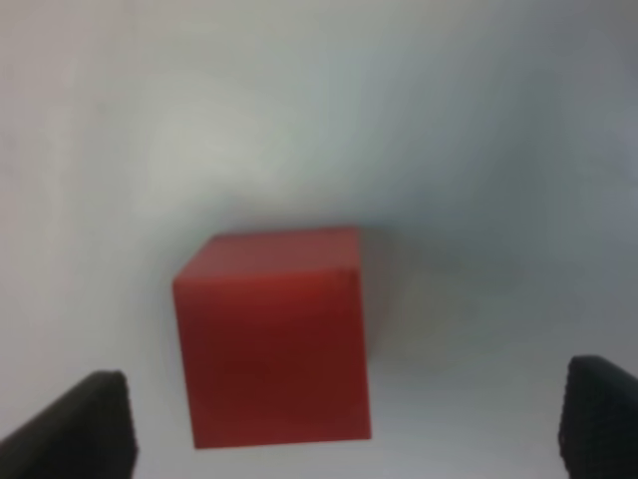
Query: gripper has to go left to reach the red block near x=269, y=301? Answer yes or no.
Result: Yes
